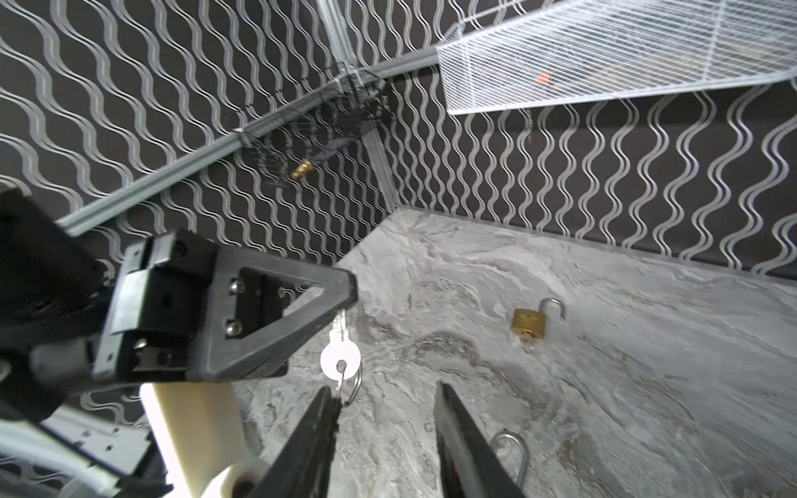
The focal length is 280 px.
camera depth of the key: 14 cm.
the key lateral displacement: Left 2 cm.
